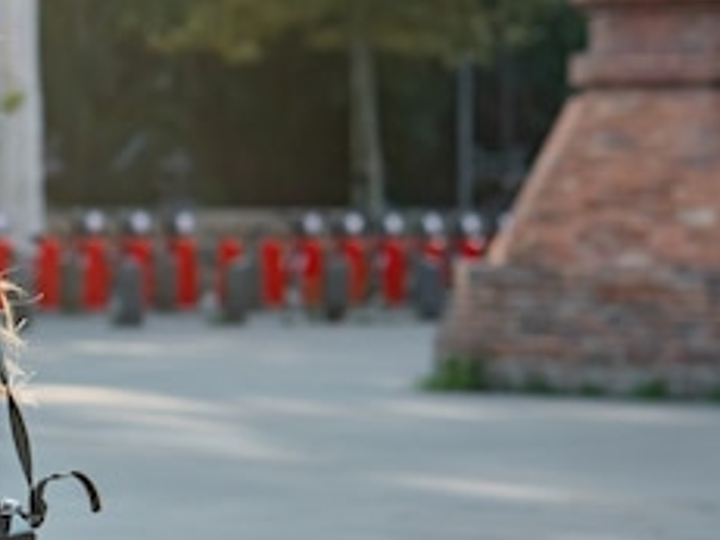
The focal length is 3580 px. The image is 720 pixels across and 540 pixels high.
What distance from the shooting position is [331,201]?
6157cm

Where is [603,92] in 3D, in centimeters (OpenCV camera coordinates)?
(159, -117, 2363)

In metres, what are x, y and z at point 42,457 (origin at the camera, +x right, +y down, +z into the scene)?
(-1.54, 0.91, 17.39)

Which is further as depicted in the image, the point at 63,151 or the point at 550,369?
the point at 63,151

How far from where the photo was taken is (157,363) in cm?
2842

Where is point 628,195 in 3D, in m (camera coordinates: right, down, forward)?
(1.73, -0.49, 23.27)

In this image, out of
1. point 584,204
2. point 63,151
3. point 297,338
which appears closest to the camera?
point 584,204

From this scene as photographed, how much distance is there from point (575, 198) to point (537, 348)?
1027mm

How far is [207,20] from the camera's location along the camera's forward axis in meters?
53.0

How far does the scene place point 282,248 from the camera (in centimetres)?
4181

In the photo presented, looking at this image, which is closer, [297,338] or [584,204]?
[584,204]

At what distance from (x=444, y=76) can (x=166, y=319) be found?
25.2 metres

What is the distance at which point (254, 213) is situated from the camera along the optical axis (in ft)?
170

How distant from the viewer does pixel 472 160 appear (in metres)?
63.3

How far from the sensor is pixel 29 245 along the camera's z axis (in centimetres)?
4089

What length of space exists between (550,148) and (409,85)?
38.3 metres

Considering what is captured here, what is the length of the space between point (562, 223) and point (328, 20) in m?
32.1

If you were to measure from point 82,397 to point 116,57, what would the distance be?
3636cm

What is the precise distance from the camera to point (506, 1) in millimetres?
56209

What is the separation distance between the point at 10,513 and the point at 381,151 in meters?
59.2

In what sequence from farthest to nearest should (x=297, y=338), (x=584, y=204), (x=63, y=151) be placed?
(x=63, y=151) > (x=297, y=338) > (x=584, y=204)

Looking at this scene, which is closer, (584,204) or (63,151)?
(584,204)

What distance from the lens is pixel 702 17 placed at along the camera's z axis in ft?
76.3
